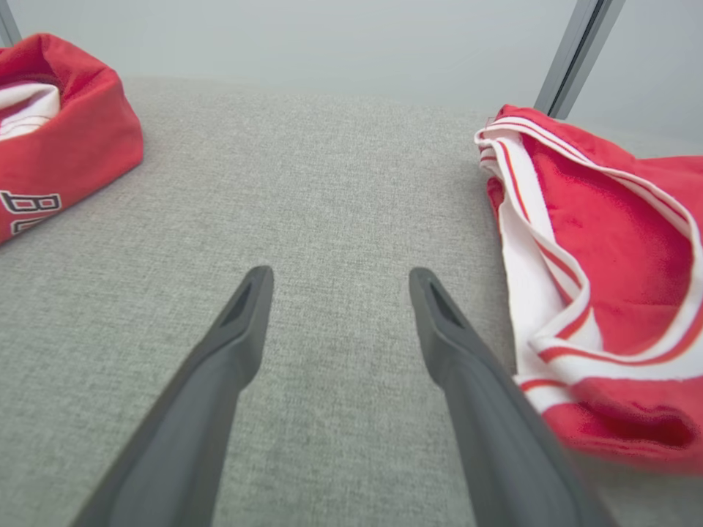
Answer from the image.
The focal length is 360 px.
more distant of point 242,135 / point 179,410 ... point 242,135
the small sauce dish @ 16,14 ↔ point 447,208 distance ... small sauce dish not found
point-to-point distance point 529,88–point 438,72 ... 15.8 cm
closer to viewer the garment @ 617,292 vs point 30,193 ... the garment @ 617,292
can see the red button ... 0
